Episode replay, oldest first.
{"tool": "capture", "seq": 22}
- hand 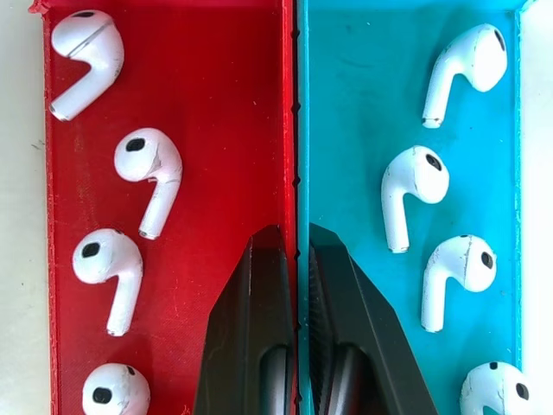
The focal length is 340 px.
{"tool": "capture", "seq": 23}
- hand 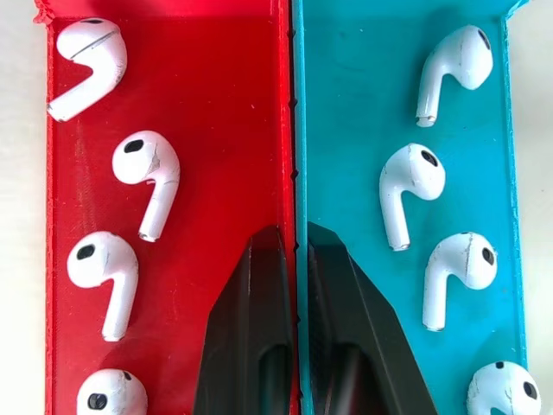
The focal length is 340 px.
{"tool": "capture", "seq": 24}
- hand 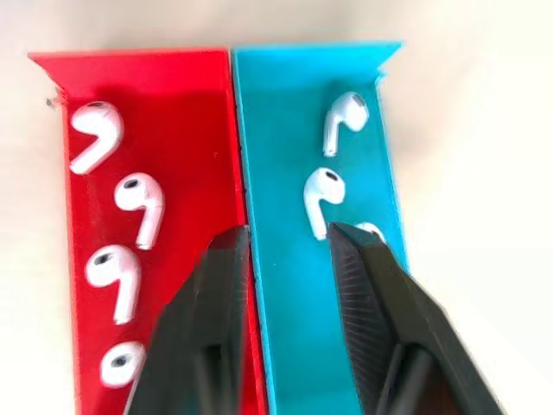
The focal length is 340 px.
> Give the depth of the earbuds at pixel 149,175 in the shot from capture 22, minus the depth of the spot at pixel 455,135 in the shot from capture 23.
-2.4cm
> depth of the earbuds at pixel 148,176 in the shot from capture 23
~11.0cm
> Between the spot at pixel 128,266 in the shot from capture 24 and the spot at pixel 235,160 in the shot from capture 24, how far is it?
~7.3cm
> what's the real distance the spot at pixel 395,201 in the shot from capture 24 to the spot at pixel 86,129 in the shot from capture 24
~16.6cm
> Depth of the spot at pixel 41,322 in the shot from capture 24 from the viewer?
~16.4cm
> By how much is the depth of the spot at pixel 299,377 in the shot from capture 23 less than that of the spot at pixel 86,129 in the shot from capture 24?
9.3cm
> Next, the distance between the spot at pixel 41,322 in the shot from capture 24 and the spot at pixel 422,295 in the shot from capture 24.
~17.6cm
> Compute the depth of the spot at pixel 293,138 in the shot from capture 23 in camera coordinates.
~8.5cm
